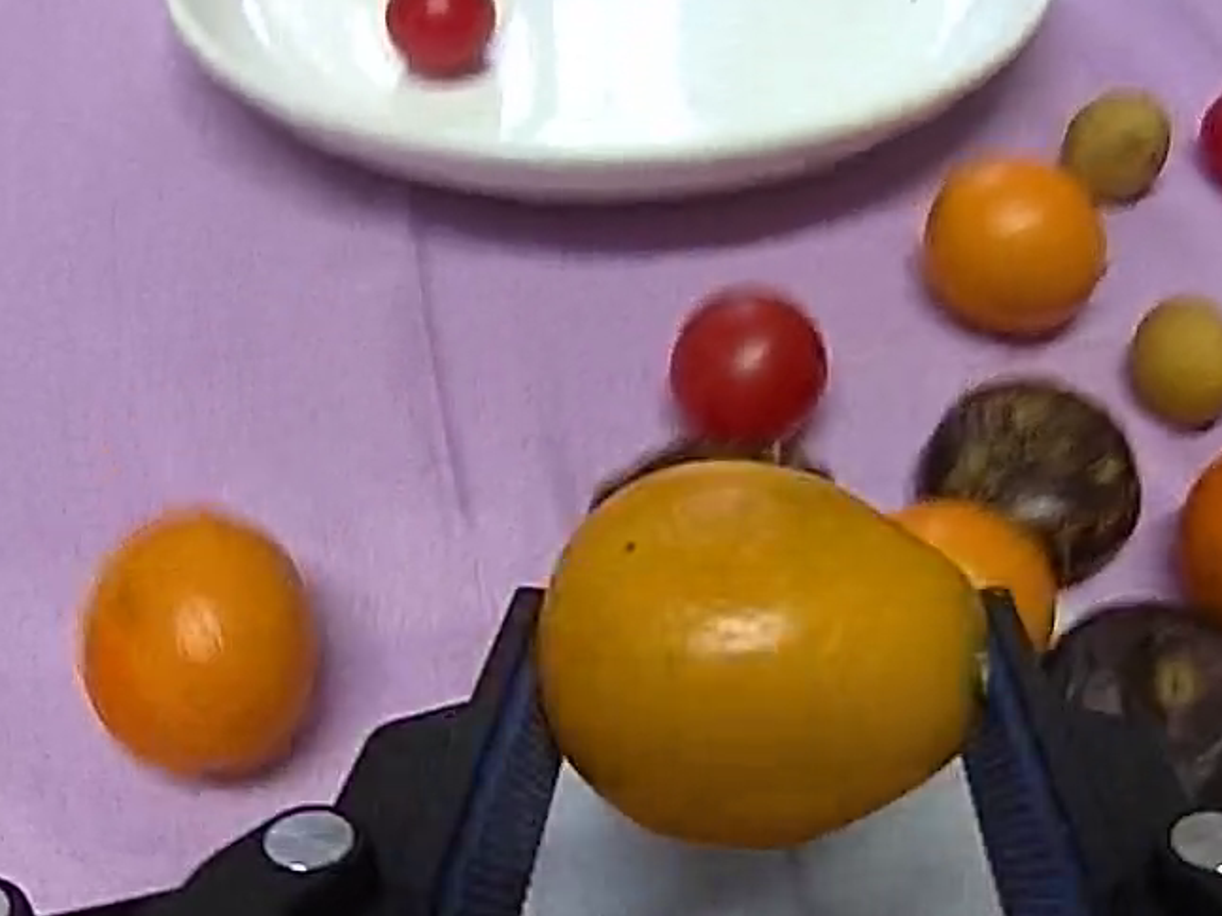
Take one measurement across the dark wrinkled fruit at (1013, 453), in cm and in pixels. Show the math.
True size ≈ 4.2 cm
Opposite edges: (946, 411), (1134, 528)
Size in pixels = √((1134 - 946)² + (528 - 411)²) = 221 px
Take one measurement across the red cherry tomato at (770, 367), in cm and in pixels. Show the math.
True size ≈ 2.9 cm
Opposite edges: (671, 367), (828, 367)
Size in pixels = 828 - 671 = 157 px
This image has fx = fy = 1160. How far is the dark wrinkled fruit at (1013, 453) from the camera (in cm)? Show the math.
Distance from the camera = focal length × true size / size in pixels = 1160 × 4.2 / 221 = 22.0 cm
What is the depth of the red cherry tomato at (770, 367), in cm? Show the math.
Distance from the camera = focal length × true size / size in pixels = 1160 × 2.9 / 157 = 21.4 cm
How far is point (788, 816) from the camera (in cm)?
9.7
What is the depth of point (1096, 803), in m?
0.085
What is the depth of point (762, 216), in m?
0.270
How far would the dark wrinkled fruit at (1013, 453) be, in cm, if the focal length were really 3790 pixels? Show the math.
Distance from the camera = focal length × true size / size in pixels = 3790 × 4.2 / 221 = 72.0 cm
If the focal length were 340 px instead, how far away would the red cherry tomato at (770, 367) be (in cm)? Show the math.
Distance from the camera = focal length × true size / size in pixels = 340 × 2.9 / 157 = 6.3 cm
